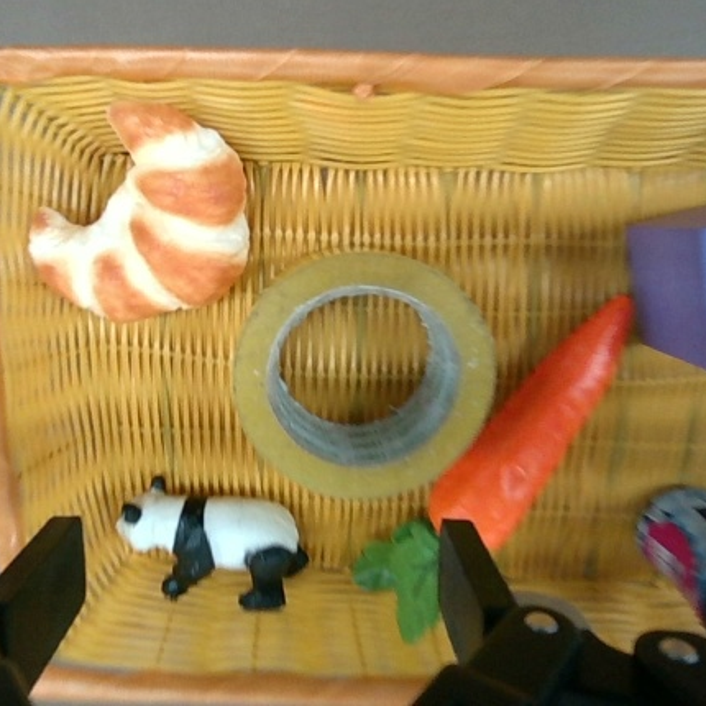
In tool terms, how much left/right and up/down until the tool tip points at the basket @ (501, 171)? 4.2 inches right, 4.7 inches up
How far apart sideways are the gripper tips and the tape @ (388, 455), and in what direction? 2.0 inches right
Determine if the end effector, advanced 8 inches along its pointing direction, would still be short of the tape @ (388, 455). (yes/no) No
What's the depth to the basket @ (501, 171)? 12.1 inches
